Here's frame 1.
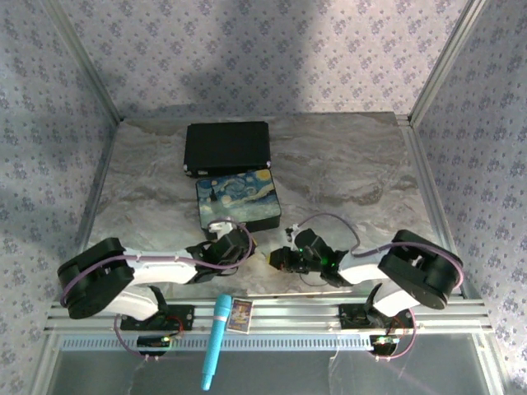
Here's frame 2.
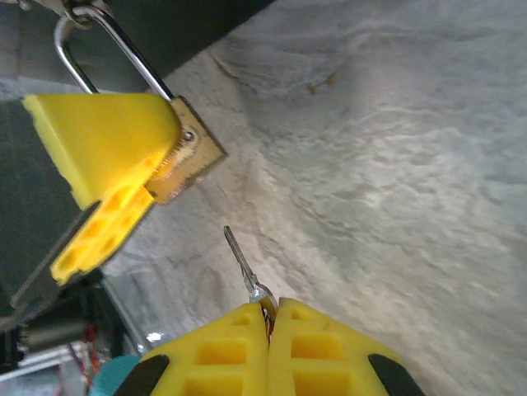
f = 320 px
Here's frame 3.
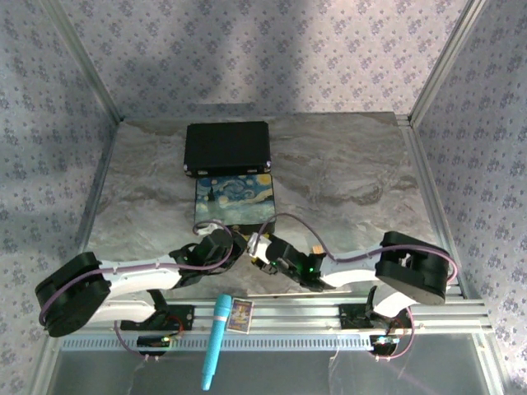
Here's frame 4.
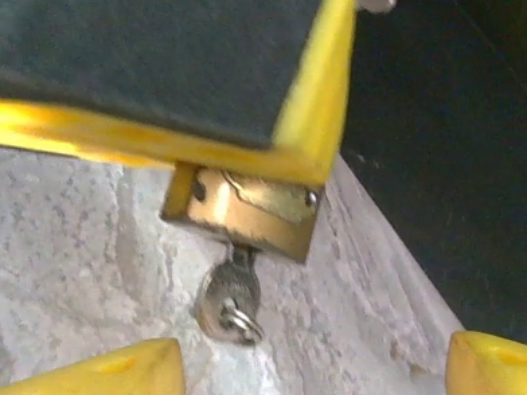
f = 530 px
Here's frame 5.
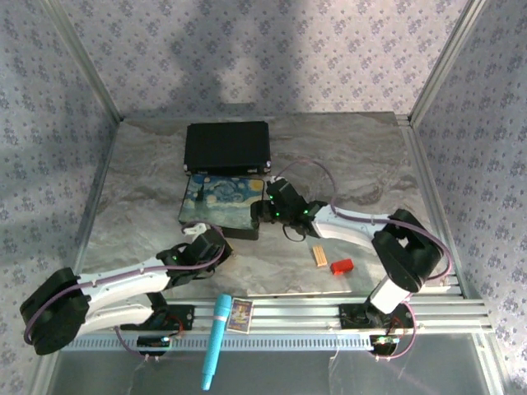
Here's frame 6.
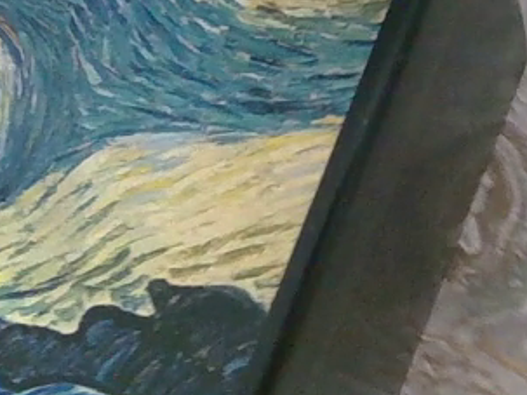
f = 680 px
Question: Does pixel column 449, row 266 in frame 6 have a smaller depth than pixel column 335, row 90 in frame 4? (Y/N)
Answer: N

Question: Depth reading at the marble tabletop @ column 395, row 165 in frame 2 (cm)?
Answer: 8.2 cm

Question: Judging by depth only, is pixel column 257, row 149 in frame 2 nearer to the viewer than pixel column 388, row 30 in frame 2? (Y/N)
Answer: N

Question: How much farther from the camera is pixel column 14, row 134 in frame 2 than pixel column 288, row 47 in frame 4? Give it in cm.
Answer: 2.4 cm

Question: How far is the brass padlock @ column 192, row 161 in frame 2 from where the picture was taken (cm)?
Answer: 10.7 cm

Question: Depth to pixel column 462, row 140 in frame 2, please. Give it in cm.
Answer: 6.9 cm

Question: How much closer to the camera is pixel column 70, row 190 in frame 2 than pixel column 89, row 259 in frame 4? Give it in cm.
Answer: 4.8 cm

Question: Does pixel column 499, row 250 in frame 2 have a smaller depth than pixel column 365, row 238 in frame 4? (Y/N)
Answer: Y

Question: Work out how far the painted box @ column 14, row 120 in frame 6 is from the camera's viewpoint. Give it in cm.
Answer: 11.9 cm

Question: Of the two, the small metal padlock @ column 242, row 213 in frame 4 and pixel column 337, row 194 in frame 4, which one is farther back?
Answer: pixel column 337, row 194 in frame 4

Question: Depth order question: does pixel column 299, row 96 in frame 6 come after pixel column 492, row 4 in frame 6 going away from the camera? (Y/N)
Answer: N

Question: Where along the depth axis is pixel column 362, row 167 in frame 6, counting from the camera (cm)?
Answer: 8.7 cm

